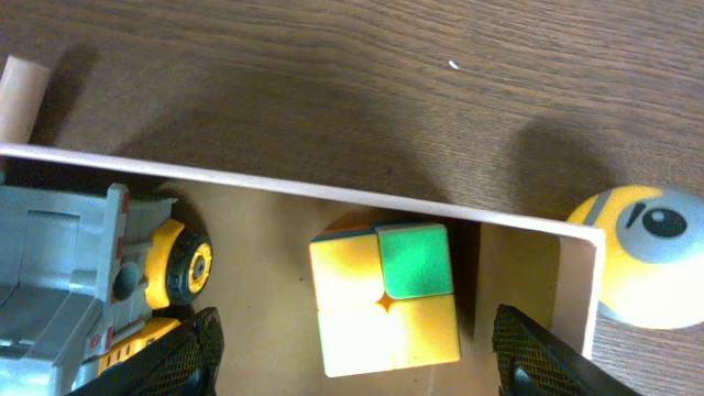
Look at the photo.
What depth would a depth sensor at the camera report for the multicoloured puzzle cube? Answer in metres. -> 0.129 m
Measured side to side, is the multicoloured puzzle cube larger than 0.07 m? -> no
